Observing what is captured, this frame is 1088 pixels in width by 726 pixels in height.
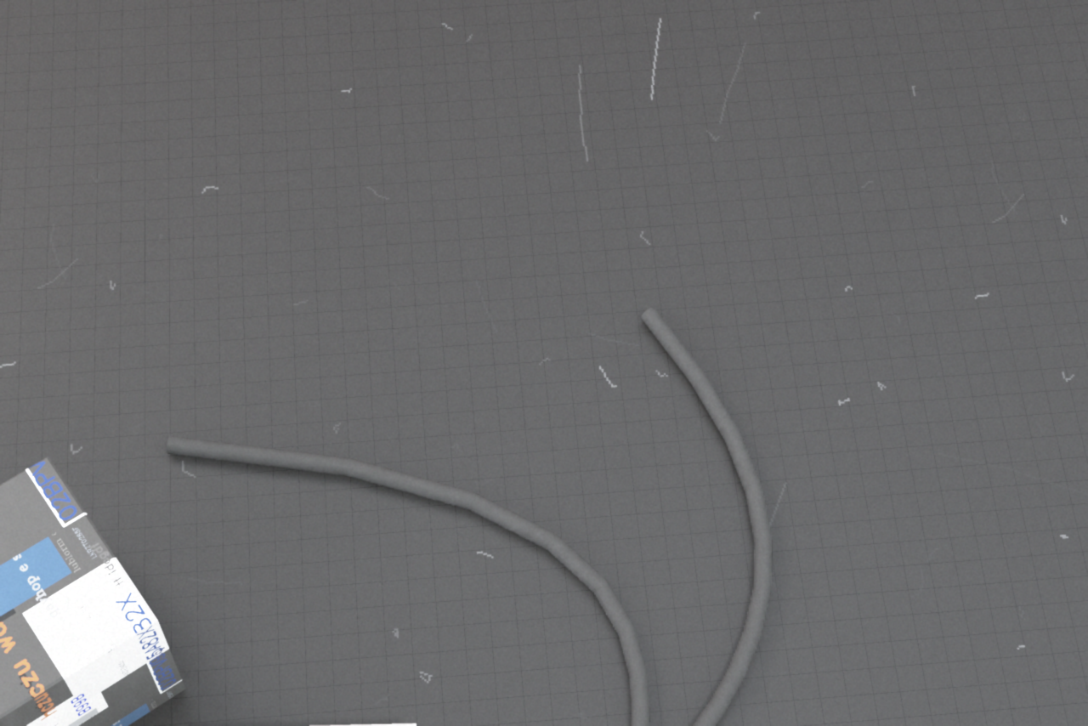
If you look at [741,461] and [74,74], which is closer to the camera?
[741,461]

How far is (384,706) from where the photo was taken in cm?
71.1

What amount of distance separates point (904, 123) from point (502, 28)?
166mm

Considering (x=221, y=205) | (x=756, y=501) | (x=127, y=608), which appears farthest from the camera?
(x=221, y=205)

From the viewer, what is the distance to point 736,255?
798mm

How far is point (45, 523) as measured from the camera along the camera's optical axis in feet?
2.20

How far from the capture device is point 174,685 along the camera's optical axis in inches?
27.73

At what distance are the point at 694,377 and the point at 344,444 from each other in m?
0.13

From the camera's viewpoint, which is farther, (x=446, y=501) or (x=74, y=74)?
(x=74, y=74)

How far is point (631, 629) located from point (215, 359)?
7.33 inches

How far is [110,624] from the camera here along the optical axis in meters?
0.65

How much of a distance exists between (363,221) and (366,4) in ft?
0.34

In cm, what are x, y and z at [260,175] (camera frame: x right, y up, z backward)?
(-11.0, 7.3, -81.2)

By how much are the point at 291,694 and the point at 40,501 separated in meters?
0.11

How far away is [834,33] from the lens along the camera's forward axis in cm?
84.8

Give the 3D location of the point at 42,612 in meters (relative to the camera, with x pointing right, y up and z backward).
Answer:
(-0.158, -0.078, -0.656)

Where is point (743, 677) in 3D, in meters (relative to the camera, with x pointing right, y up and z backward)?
(0.068, -0.108, -0.713)

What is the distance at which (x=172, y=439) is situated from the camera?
0.75m

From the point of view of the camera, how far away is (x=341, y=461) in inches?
29.42

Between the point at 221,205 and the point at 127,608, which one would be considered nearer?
the point at 127,608

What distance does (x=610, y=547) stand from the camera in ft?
2.43

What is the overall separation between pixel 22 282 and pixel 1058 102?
0.41m

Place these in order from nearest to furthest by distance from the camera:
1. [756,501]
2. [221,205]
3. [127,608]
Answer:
[127,608]
[756,501]
[221,205]
